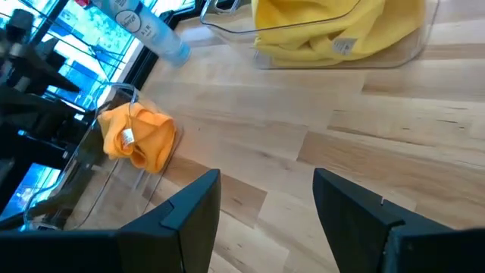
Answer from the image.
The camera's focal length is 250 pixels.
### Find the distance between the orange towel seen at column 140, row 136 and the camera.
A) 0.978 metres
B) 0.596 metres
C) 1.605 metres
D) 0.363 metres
D

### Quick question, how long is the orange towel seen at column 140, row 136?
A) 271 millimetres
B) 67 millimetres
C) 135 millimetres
C

